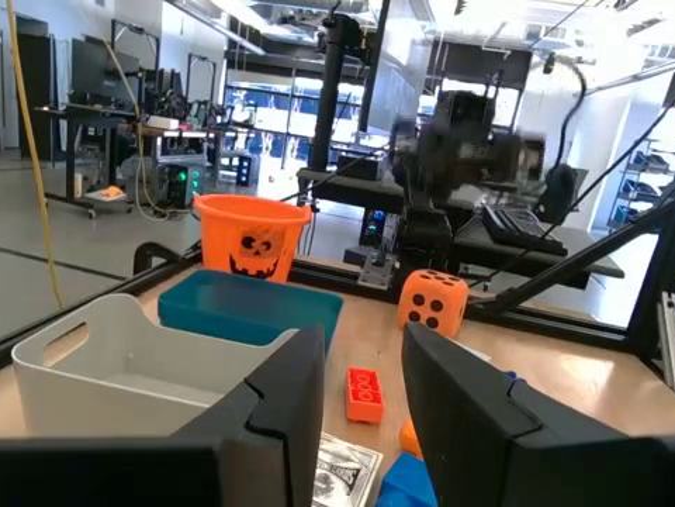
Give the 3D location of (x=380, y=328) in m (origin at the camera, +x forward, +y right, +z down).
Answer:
(0.641, 0.059, 0.105)

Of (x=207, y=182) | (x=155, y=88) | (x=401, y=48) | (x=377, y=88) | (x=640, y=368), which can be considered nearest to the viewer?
(x=640, y=368)

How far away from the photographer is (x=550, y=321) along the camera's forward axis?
0.746m

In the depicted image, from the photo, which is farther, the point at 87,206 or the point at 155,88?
the point at 155,88

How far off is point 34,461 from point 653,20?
5689mm

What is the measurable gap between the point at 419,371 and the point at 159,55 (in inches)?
215.43

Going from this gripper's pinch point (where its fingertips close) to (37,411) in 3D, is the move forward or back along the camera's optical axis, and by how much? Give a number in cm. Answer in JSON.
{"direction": "forward", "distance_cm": 18.2}

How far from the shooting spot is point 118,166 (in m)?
4.597

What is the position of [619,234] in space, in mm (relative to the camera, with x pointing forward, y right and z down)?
(686, 415, -28)

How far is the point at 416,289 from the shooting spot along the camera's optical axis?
2.071 ft

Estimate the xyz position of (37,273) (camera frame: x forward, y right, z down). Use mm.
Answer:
(2600, -1779, 121)

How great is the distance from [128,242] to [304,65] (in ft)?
8.665

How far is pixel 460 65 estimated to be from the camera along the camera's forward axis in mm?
4758

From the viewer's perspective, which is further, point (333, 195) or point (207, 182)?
point (207, 182)

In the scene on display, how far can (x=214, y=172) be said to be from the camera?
15.863 feet

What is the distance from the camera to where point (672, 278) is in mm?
680

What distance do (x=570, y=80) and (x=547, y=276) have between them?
15.137 ft

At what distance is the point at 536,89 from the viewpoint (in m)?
4.650

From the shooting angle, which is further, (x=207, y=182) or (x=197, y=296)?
(x=207, y=182)

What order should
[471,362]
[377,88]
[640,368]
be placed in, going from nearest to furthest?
[471,362] → [640,368] → [377,88]

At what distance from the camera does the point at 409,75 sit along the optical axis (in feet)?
4.391

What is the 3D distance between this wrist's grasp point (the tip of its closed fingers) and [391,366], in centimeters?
44.6

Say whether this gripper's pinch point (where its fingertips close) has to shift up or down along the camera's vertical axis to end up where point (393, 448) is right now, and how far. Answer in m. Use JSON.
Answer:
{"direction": "down", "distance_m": 0.148}

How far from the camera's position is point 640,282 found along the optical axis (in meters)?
0.719

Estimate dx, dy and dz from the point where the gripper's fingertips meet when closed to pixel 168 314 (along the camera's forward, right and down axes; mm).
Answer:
(337, -175, 41)

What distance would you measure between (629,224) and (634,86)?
192.39 inches

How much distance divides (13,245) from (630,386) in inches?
136.68
